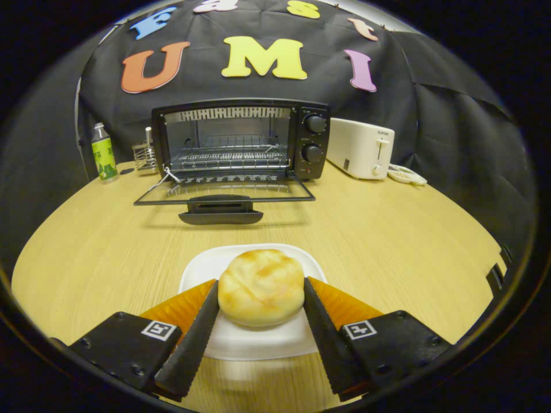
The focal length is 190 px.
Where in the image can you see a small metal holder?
[145, 155]

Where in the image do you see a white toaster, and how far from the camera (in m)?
(361,148), 0.392 m

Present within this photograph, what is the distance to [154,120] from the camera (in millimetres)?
254

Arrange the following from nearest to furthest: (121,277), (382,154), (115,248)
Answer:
(121,277) → (115,248) → (382,154)

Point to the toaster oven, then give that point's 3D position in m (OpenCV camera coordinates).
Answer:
[240, 140], at (-0.103, -0.233, 0.540)

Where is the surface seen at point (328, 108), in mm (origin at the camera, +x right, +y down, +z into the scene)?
(102, -212, 298)

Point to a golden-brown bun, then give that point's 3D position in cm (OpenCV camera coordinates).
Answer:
[261,287], at (-0.9, 6.1, 11.3)

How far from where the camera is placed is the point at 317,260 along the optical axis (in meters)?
0.207

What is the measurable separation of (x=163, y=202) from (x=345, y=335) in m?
0.264

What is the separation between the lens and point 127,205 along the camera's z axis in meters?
0.288

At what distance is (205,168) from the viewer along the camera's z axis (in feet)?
1.142

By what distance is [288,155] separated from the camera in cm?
35.3

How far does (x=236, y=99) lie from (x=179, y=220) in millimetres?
246

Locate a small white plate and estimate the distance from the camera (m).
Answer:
(258,342), 0.110 m

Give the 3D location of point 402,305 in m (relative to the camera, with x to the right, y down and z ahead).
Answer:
(0.143, 0.120, 0.141)

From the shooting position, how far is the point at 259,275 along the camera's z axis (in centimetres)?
12.1

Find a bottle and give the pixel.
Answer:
(103, 154)

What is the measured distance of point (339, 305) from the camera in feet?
0.319

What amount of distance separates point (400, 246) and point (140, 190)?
513mm

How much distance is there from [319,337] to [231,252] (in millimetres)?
144

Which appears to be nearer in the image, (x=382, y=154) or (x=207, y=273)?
(x=207, y=273)

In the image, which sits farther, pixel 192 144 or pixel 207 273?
pixel 192 144

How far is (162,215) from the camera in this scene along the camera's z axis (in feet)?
0.872
